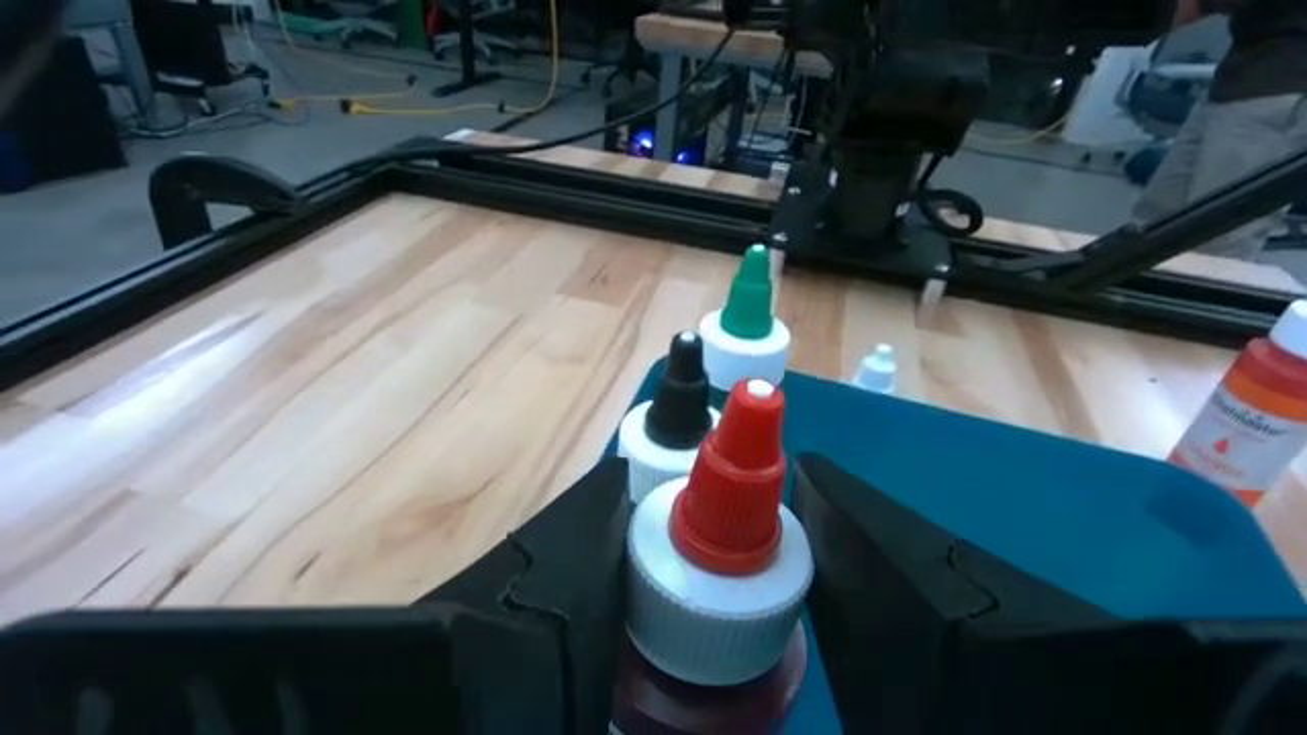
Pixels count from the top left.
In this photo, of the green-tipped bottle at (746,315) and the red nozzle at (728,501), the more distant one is the green-tipped bottle.
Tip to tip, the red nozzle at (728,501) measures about 2.4 cm.
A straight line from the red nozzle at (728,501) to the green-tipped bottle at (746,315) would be 10.9 cm long.
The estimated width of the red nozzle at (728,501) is 1.2 cm.
